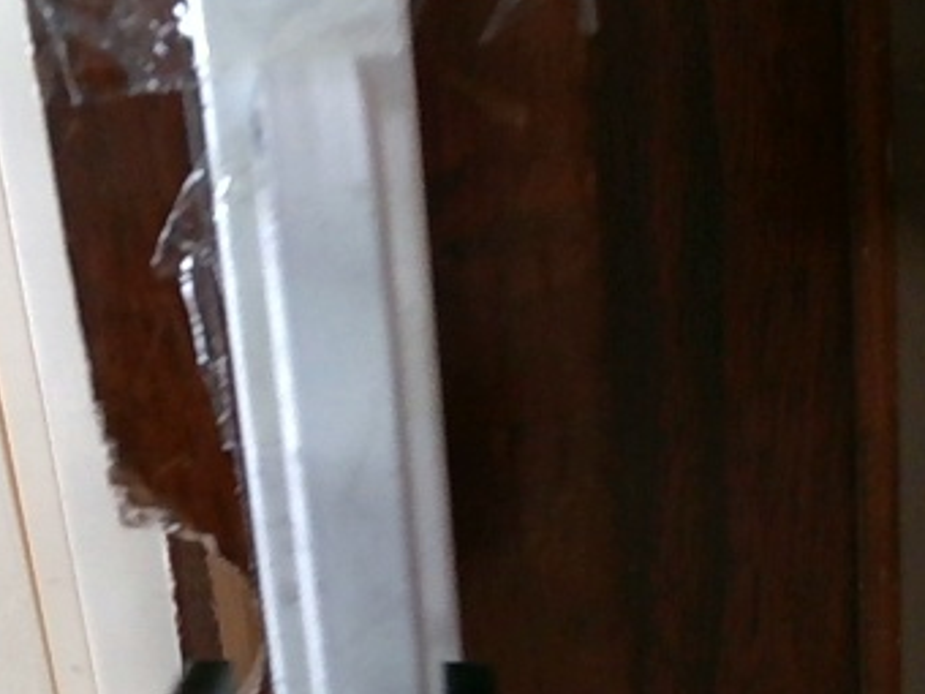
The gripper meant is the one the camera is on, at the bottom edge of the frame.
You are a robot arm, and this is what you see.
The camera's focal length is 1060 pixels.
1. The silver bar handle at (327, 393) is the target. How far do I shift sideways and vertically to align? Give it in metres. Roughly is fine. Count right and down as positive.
0.00, -0.05
